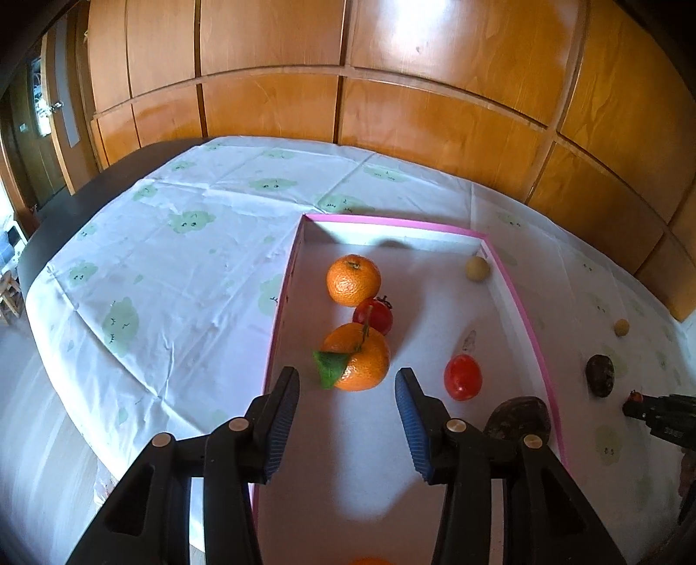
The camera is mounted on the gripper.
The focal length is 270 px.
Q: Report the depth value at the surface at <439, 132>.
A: The surface at <439, 132> sits 37.4 cm from the camera.
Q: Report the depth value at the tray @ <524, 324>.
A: The tray @ <524, 324> sits 17.6 cm from the camera.
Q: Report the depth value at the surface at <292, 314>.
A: The surface at <292, 314> sits 19.0 cm from the camera.
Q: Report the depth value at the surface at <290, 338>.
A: The surface at <290, 338> sits 18.0 cm from the camera.
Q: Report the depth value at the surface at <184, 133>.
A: The surface at <184, 133> sits 52.4 cm from the camera.
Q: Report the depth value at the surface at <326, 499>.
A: The surface at <326, 499> sits 11.9 cm from the camera.
